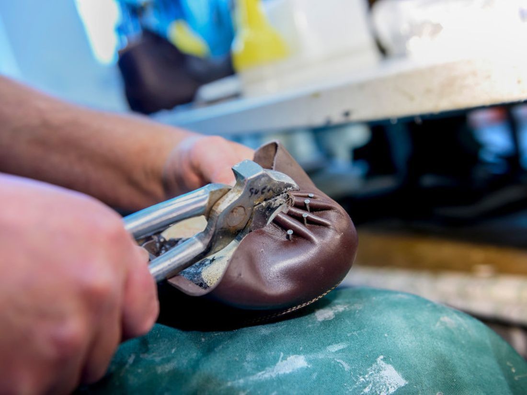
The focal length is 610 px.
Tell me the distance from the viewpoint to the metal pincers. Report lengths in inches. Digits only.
16.0
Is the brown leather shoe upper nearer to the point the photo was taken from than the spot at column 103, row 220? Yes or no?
no
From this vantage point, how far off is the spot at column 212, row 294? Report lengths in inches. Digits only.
14.6
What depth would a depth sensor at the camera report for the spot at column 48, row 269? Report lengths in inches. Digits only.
11.3
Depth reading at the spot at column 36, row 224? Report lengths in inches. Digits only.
11.4
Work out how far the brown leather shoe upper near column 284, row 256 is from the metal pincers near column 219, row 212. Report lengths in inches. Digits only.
2.1
